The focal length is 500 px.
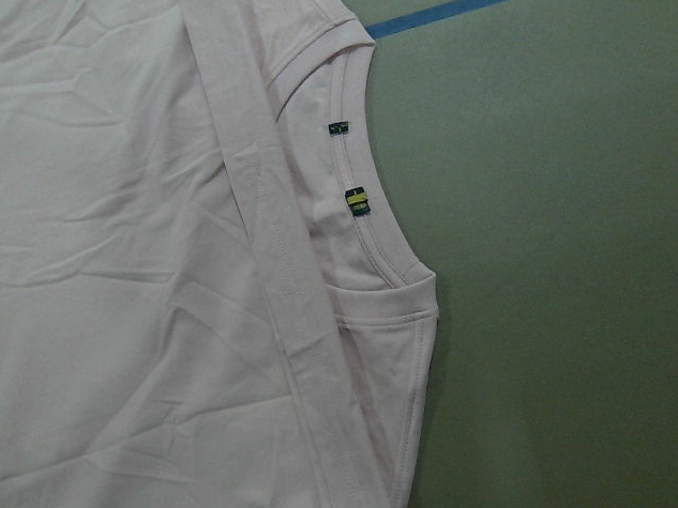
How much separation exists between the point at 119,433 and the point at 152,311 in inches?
3.08

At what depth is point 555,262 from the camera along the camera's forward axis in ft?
0.92

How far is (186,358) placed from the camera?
0.31 meters

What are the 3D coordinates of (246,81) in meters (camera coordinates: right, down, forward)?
(-0.060, -0.113, 0.324)

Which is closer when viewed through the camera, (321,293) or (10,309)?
(321,293)

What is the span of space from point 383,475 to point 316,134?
0.21 m

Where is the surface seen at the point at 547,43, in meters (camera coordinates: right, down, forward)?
(0.126, -0.127, 0.297)

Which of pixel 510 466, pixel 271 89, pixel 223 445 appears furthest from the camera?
pixel 271 89

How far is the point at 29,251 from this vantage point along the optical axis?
34.0cm

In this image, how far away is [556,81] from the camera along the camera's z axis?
0.961ft

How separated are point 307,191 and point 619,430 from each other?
22.0 cm

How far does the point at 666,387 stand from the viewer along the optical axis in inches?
10.31

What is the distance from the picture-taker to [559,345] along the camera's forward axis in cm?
27.4

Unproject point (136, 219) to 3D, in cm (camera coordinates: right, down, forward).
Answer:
(-13.4, -2.3, 32.9)

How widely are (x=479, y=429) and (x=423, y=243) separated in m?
0.11

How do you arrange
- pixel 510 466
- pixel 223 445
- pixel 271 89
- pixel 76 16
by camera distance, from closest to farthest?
pixel 510 466 → pixel 223 445 → pixel 271 89 → pixel 76 16

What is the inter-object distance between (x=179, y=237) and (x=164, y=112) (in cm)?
8.8

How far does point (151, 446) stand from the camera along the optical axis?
1.007 ft

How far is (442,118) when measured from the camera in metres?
0.30

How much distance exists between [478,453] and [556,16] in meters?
0.26

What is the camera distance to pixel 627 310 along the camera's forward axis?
0.27 metres

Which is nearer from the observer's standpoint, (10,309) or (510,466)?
(510,466)

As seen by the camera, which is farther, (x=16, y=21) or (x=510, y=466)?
(x=16, y=21)
